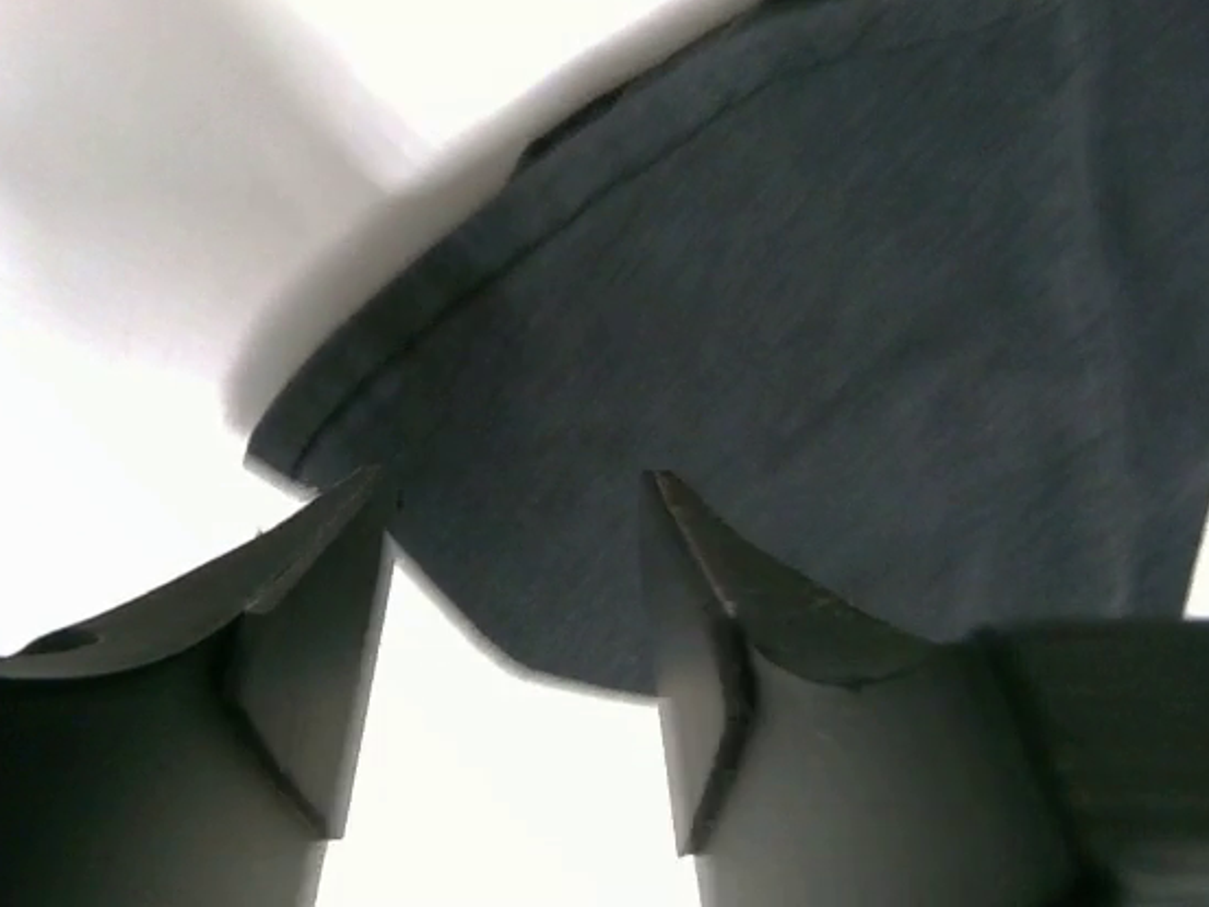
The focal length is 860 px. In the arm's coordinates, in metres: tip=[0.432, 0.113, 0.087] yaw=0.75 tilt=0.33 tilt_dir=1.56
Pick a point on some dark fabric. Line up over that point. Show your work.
Dark fabric: at (895, 267)
Where the gripper would land: (463, 307)
Gap right in the picture ≈ 0.106 m
Gap up in the picture ≈ 0.000 m
Picture right, in the arm's axes = (cos(yaw), sin(yaw)) = (cos(0.75), sin(0.75)) = (0.732, 0.682)
Picture up, in the arm's axes = (-sin(yaw), cos(yaw)) = (-0.682, 0.732)
Move = gap right * picture right + gap up * picture up = 0.106 * (0.732, 0.682) + 0.000 * (-0.682, 0.732) = (0.078, 0.072) m
Goal = tip + move = (0.432, 0.113) + (0.078, 0.072) = (0.510, 0.185) m
Distance to move = sqrt(0.078^2 + 0.072^2) = 0.106 m
Lined up before moving (within 0.02 m)? 0.106 >= 0.02, so no
